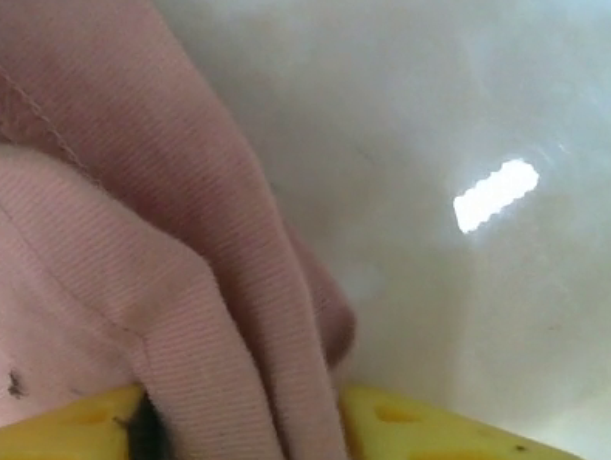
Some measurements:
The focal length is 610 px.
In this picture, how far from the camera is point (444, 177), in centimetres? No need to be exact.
Depth: 8 centimetres.

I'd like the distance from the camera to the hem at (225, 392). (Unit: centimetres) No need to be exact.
Roughly 8 centimetres.

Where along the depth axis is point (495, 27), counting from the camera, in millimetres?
75 millimetres from the camera.

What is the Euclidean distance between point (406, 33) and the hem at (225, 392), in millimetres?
Best guess: 49 millimetres.

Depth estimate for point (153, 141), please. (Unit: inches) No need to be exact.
Looks like 3 inches.

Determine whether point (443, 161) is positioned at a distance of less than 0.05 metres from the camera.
No

